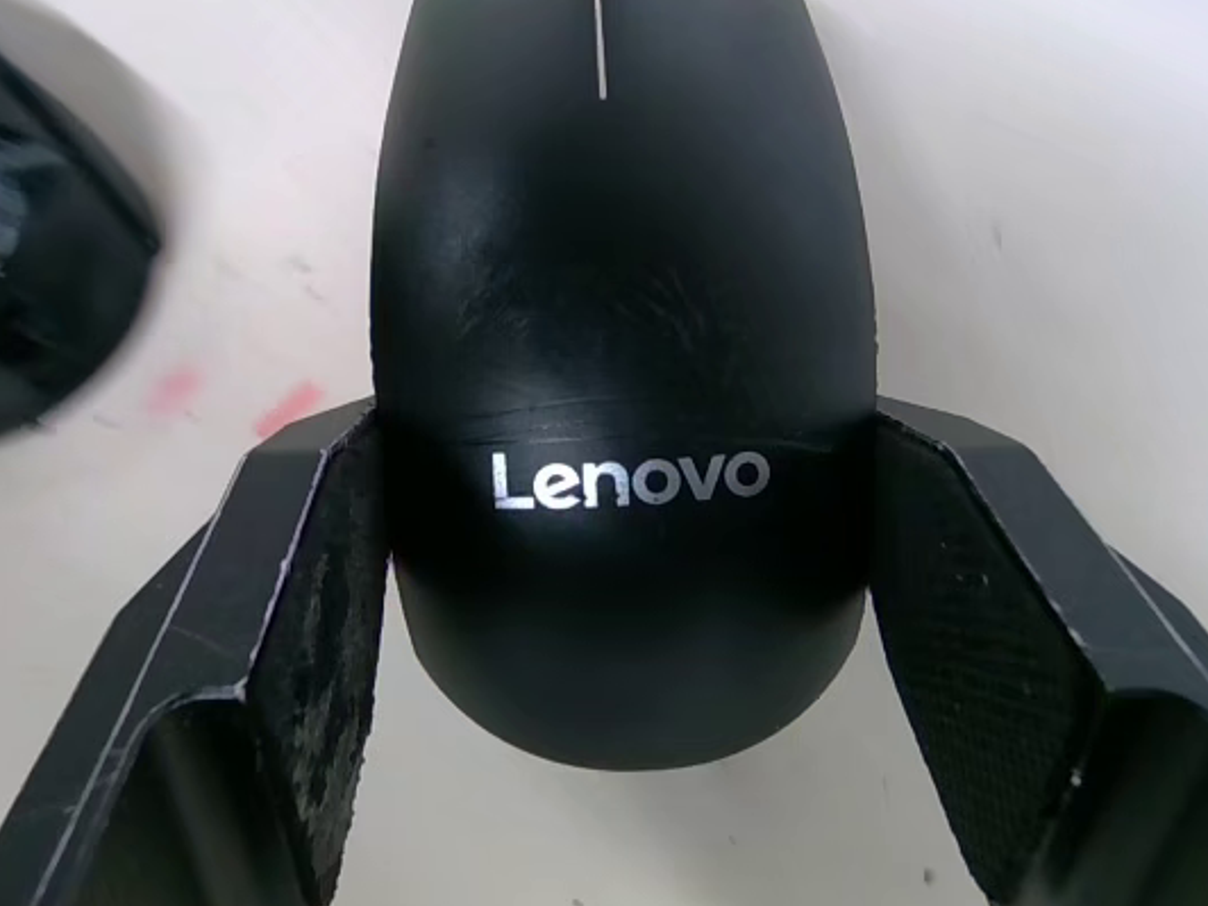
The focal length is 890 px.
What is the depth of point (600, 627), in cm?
8.2
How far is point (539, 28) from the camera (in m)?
0.097
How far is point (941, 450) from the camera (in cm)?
7.5
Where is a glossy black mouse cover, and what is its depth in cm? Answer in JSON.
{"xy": [627, 339], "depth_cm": 8.3}
